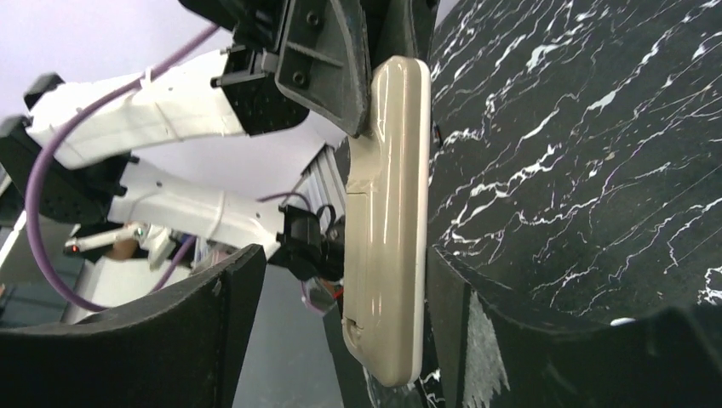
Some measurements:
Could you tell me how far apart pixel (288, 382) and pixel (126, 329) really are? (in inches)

23.7 in

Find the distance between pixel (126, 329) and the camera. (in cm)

6.3 cm

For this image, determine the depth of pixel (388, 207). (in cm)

14.2 cm

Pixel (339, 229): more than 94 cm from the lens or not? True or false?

False

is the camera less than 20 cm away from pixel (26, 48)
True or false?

False

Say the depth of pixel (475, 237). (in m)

0.440 m

